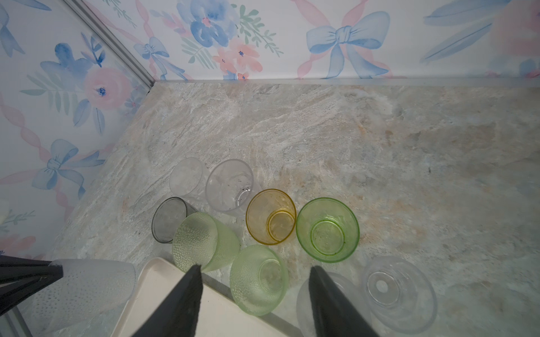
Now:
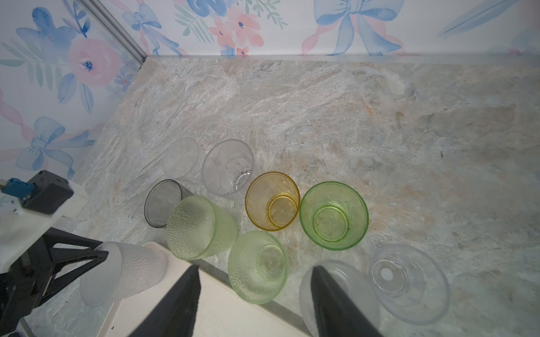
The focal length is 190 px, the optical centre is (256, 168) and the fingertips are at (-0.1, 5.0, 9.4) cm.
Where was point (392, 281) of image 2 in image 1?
[387, 293]
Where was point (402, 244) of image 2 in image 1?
[395, 256]
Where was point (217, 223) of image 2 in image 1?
[219, 238]
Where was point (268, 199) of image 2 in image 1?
[268, 215]
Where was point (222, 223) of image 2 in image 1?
[225, 238]
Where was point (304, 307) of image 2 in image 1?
[302, 319]
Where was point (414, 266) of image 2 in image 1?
[406, 278]
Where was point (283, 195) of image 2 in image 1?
[282, 210]
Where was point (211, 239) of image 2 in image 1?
[214, 254]
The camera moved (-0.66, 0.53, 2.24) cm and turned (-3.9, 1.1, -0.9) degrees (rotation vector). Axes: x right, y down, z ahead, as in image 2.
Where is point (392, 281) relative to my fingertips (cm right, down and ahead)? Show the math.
Same point in image 1: (387, 293)
Lens distortion: small
With the camera's turn undone = (387, 293) rotated by (3.9, -1.1, 0.9) degrees = (375, 276)
Shift in x = 375 - 392 = -17 px
Pixels from centre = 375 - 256 = 119 px
Depth = (focal length × move right - pixels from centre × move ahead) / shift = (190 × (-0.66) - 119 × 2.24) / (-17) = (-125.4 - 266.56) / (-17) = -391.96 / (-17) = 23.1 cm
Right of the camera ≈ 16.8 cm
Down from the camera ≈ 13.0 cm
Offset = (right, down, depth) - fingertips = (16.8, 13.0, 23.1) - (-0.1, 5.0, 9.4) = (16.9, 8.0, 13.7) cm
Would closing now pinch that exact spot? no
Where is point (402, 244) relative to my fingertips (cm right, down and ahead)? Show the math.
Same point in image 1: (395, 256)
Lens distortion: small
With the camera's turn undone = (395, 256) rotated by (3.9, -1.1, 0.9) degrees = (384, 242)
Shift in x = 384 - 402 = -18 px
Pixels from centre = 384 - 256 = 128 px
Depth = (focal length × move right - pixels from centre × move ahead) / shift = (190 × (-0.66) - 128 × 2.24) / (-18) = (-125.4 - 286.72) / (-18) = -412.12 / (-18) = 22.9 cm
Right of the camera ≈ 17.8 cm
Down from the camera ≈ 8.7 cm
Offset = (right, down, depth) - fingertips = (17.8, 8.7, 22.9) - (-0.1, 5.0, 9.4) = (17.9, 3.7, 13.5) cm
Would closing now pinch that exact spot? no
